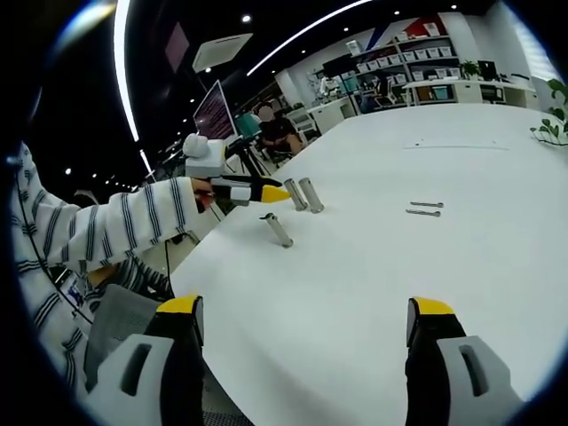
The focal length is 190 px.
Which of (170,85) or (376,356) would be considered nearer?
(376,356)

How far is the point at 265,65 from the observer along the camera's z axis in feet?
14.600

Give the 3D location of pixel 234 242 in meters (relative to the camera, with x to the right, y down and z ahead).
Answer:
(-0.134, 0.056, 0.398)

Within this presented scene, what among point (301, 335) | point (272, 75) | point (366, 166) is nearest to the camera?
point (301, 335)

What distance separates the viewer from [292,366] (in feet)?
0.468

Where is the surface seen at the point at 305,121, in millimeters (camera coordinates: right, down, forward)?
(191, -1837, 3268)

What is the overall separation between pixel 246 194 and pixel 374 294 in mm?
238

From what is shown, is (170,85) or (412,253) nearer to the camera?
(412,253)

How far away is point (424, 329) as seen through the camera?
0.060m

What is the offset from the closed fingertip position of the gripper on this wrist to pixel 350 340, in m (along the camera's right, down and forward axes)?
(0.047, 0.053, 0.018)

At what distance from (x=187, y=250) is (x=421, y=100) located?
580.0 centimetres

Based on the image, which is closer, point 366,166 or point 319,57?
point 366,166

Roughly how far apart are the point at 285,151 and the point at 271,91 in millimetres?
4480

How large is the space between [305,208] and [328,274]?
0.177 m

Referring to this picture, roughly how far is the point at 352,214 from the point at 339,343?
19.7 centimetres

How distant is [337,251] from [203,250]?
359 millimetres

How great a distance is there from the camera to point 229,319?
8.93 inches

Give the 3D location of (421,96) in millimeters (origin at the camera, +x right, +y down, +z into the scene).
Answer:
(2961, -2862, 3010)

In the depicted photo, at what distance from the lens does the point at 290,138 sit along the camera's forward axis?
7.037 feet

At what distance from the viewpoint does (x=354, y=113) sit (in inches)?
129.65

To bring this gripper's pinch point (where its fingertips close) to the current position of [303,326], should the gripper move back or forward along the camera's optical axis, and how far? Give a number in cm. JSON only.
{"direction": "forward", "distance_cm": 5.4}

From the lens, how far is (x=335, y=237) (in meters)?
0.270

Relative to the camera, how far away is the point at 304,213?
0.360 meters

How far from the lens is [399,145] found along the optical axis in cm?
41.5

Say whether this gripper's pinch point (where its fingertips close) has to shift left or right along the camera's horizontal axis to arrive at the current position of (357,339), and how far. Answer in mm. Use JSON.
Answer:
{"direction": "right", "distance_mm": 53}

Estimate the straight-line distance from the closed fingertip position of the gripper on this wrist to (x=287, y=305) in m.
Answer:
0.098

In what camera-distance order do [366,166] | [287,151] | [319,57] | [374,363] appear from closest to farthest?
[374,363] < [366,166] < [287,151] < [319,57]
